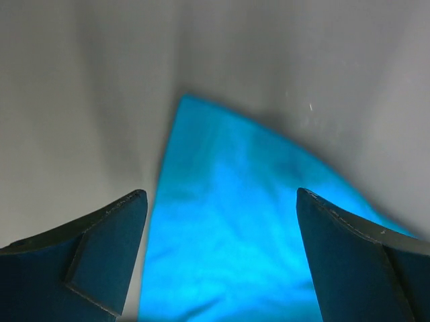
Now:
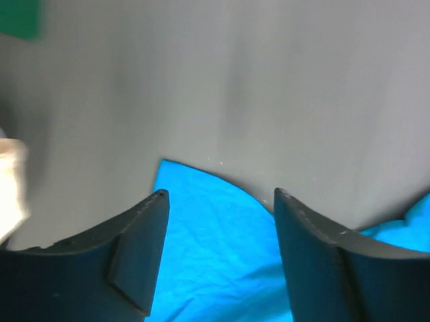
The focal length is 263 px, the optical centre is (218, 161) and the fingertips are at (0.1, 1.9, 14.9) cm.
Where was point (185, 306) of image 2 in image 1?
[209, 306]
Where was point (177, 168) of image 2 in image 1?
[203, 107]
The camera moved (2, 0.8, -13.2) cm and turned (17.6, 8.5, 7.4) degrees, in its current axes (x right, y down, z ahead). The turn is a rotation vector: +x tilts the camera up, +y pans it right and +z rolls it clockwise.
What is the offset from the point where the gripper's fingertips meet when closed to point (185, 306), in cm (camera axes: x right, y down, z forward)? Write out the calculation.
Match in image 1: (209, 306)
Lens distortion: small
Without the rotation = (209, 306) rotated by (-17.6, -8.5, -7.4) degrees = (192, 444)
Parallax in y = 444 - 306 = 138 px
Pixels from centre = 444 - 161 = 283 px
Depth = (focal length * move down - pixels from centre * move ahead) / parallax = (263 * 0.8 - 283 * (-13.2)) / 138 = (210.4 - (-3735.6)) / 138 = 3946 / 138 = 28.6 cm
Right of the camera ~ -3.7 cm
Down from the camera ~ 16.0 cm
From the fingertips = (right, down, depth) - fingertips = (-3.7, 16.0, 28.6) - (0.1, 1.9, 14.9) = (-3.8, 14.1, 13.7) cm
Between the fingers? no
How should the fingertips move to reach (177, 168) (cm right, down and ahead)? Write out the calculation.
Match in image 1: (203, 107)
Lens distortion: small
Without the rotation = (203, 107) rotated by (-17.6, -8.5, -7.4) degrees = (162, 193)
Parallax in y = 193 - 168 = 25 px
Pixels from centre = 193 - 161 = 32 px
Depth = (focal length * move down - pixels from centre * move ahead) / parallax = (263 * 0.8 - 32 * (-13.2)) / 25 = (210.4 - (-422.4)) / 25 = 632.8 / 25 = 25.3 cm
Right of the camera = (x - centre x) * depth / focal length = (177 - 218) * 25.3 / 263 = -3.9 cm
Down from the camera = (y - centre y) * depth / focal length = (168 - 161) * 25.3 / 263 = 0.7 cm
From the fingertips = (right, down, depth) - fingertips = (-3.9, 0.7, 25.3) - (0.1, 1.9, 14.9) = (-4.0, -1.2, 10.4) cm
Between the fingers? no
